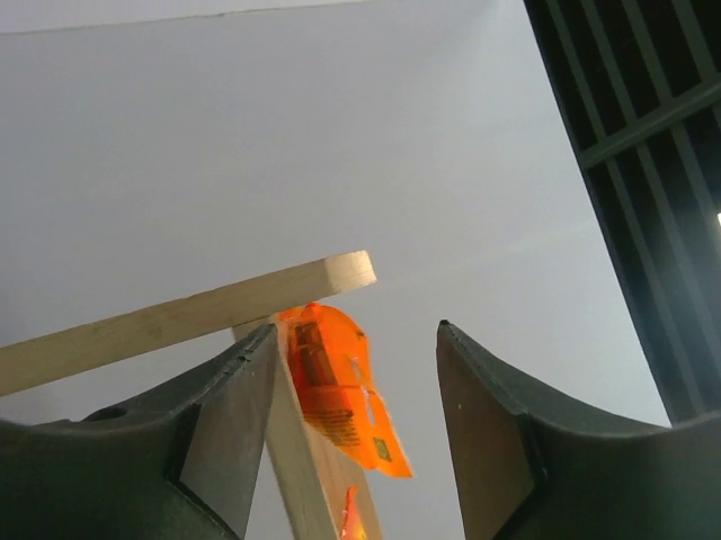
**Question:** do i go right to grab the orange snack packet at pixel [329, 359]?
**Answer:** nope

